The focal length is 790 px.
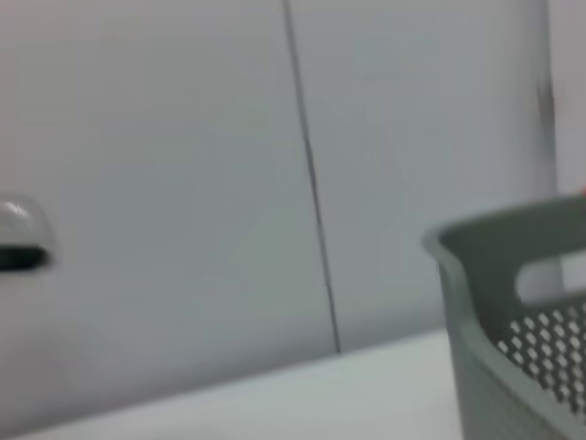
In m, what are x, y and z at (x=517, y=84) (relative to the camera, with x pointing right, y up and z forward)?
(0.224, 0.135, 0.811)

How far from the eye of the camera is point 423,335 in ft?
2.78

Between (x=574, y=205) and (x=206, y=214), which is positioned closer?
(x=574, y=205)

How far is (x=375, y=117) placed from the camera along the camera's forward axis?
78.7 cm

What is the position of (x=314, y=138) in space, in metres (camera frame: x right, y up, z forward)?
(0.021, 0.079, 0.778)

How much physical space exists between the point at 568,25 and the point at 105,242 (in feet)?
1.56

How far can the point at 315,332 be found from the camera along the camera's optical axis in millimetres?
824

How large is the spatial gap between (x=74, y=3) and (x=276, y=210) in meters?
0.26

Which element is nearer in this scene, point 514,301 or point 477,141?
point 514,301

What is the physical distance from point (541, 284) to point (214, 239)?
0.36 metres

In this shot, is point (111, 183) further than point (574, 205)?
Yes

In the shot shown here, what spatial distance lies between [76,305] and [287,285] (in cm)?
20.7

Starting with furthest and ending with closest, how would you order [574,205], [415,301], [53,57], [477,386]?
1. [415,301]
2. [53,57]
3. [574,205]
4. [477,386]

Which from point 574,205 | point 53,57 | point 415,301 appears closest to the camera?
point 574,205

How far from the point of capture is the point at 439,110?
2.626ft

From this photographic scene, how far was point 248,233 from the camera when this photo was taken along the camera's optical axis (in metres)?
0.78

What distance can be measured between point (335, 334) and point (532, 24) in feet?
1.20

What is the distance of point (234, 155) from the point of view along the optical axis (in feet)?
2.50

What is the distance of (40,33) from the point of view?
0.70m

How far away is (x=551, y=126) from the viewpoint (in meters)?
0.81

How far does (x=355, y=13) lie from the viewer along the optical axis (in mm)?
759

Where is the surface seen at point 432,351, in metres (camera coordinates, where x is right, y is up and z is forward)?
(0.138, -0.130, 0.783)

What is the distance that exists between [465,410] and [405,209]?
0.39m
